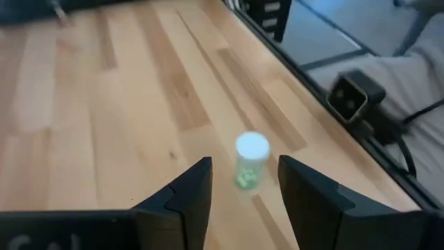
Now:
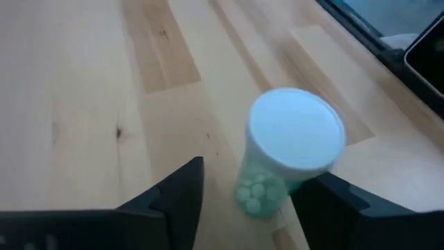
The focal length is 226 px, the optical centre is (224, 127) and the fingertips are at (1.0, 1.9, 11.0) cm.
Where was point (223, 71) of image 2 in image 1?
[223, 116]
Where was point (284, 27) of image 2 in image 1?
[259, 83]
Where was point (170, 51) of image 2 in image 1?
[191, 106]
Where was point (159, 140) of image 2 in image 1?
[193, 157]
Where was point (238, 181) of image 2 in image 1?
[235, 174]
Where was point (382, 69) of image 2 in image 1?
[320, 106]
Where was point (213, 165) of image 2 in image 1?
[220, 166]
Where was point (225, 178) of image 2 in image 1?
[228, 173]
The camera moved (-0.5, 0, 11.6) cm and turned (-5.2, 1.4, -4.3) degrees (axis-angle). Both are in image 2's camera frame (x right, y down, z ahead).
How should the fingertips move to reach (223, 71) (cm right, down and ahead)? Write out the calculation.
Same point in image 1: (223, 116)
Lens distortion: small
Corrected for the turn = (223, 116) rotated by (5.2, -1.4, 4.3) degrees = (219, 95)
Parallax in y = 95 − 71 = 24 px
Pixels from centre = 95 − 127 = -32 px
Depth = (focal length × move down − pixels from centre × move ahead) / parallax = (226 × 0 − (-32) × 11.6) / 24 = (0 − (-371.2)) / 24 = 371.2 / 24 = 15.5 cm
Right of the camera = (x − centre x) × depth / focal length = (223 − 224) × 15.5 / 226 = -0.1 cm
Down from the camera = (y − centre y) × depth / focal length = (71 − 127) × 15.5 / 226 = -3.8 cm
Offset = (right, down, depth) − fingertips = (-0.1, -3.8, 15.5) − (1.0, 1.9, 11.0) = (-1.1, -5.7, 4.5) cm
Between the fingers? no
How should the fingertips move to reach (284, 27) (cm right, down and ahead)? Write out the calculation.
Same point in image 1: (259, 83)
Lens distortion: small
Corrected for the turn = (259, 83) rotated by (5.2, -1.4, 4.3) degrees = (258, 64)
Parallax in y = 64 − 27 = 37 px
Pixels from centre = 64 − 127 = -63 px
Depth = (focal length × move down − pixels from centre × move ahead) / parallax = (226 × 0 − (-63) × 11.6) / 37 = (0 − (-730.8)) / 37 = 730.8 / 37 = 19.8 cm
Right of the camera = (x − centre x) × depth / focal length = (284 − 224) × 19.8 / 226 = 5.3 cm
Down from the camera = (y − centre y) × depth / focal length = (27 − 127) × 19.8 / 226 = -8.8 cm
Offset = (right, down, depth) − fingertips = (5.3, -8.8, 19.8) − (1.0, 1.9, 11.0) = (4.3, -10.7, 8.8) cm
Between the fingers? no
